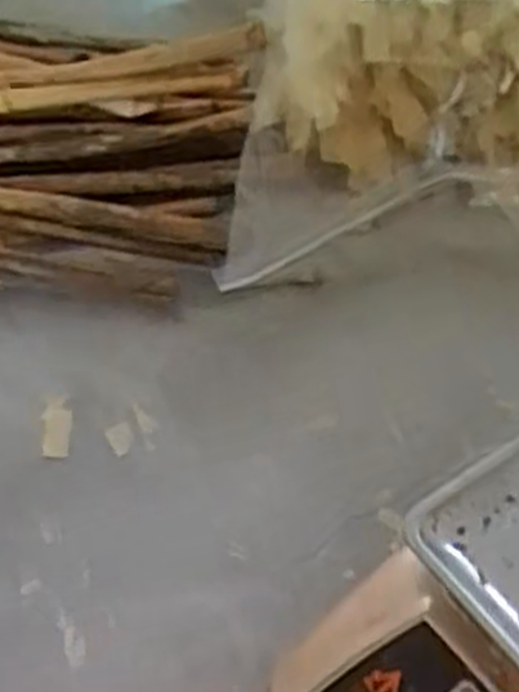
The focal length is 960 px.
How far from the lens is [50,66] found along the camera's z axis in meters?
0.852

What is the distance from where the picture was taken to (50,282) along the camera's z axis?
0.752 meters

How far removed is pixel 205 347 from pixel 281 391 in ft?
0.238

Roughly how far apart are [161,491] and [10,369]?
15.8cm

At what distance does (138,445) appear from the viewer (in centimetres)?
65.3

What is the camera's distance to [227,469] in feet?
2.063

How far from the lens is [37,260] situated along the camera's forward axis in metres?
0.758

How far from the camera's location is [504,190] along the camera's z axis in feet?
2.342

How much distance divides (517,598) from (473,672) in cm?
4.2

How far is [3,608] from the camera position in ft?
1.903

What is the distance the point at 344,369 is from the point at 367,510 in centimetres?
11.7

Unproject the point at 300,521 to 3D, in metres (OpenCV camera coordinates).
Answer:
(0.026, 0.111, 0.602)

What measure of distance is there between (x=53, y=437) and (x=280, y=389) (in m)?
0.159

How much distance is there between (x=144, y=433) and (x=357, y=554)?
0.557 ft

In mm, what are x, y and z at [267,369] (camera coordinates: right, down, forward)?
(6, 17, 688)

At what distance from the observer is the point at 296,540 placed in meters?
0.594

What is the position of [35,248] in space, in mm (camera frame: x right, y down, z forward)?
(-172, -74, 762)

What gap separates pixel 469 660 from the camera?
45.7 centimetres
